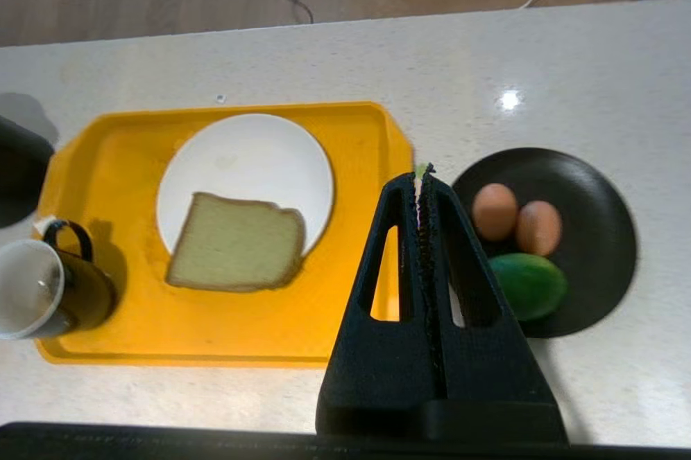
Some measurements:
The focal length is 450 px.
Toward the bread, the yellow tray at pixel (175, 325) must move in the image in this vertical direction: up.
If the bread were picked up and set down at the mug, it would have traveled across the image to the left.
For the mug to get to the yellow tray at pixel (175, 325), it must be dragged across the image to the right.
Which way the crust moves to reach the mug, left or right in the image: left.
